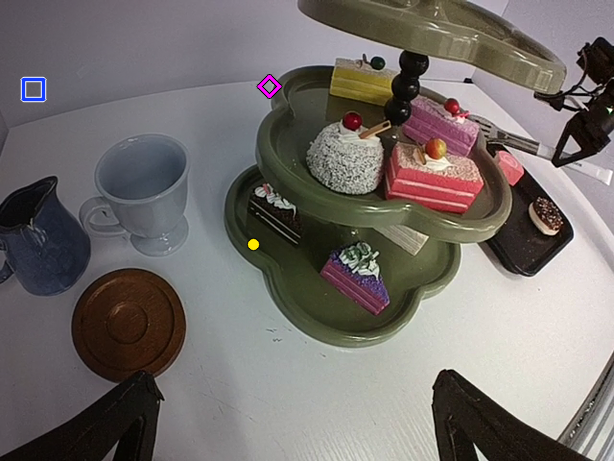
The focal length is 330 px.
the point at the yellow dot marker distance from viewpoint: 33.0 cm
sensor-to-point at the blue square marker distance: 38.4 cm
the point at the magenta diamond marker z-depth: 54.7 cm
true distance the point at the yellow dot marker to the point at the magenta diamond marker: 34.4 cm
